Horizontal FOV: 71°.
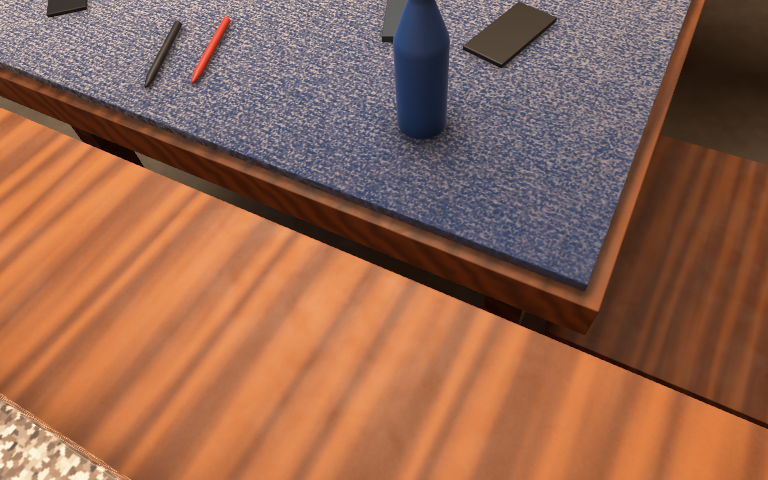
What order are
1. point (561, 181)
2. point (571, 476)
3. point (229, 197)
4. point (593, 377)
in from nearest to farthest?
1. point (571, 476)
2. point (593, 377)
3. point (561, 181)
4. point (229, 197)

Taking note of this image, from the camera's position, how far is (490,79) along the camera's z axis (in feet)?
2.462

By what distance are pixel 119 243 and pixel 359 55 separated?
0.456 metres

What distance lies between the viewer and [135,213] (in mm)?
520

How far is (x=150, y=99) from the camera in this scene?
0.771m

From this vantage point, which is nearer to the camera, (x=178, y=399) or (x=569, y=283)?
(x=178, y=399)

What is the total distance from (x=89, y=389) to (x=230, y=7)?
0.685 metres

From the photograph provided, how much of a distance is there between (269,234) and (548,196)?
329 millimetres

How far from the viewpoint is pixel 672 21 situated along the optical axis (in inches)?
31.39

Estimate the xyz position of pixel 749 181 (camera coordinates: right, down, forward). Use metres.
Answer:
(0.638, -0.102, 0.943)

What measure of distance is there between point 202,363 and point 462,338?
0.679 feet

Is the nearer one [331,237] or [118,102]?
[118,102]

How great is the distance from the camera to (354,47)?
0.810 m

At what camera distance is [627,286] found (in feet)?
2.765

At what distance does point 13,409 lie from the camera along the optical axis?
33.4cm

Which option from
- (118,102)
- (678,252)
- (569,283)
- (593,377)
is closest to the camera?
(593,377)

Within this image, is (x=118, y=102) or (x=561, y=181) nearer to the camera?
(x=561, y=181)

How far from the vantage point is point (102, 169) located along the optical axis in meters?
0.556

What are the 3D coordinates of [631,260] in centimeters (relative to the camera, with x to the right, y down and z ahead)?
(39.8, 3.3, 86.9)

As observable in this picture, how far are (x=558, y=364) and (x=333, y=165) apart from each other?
381mm

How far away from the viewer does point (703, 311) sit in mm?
812

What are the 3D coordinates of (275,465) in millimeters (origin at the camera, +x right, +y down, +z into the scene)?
(-77, 159, 381)

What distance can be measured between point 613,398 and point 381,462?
174 millimetres
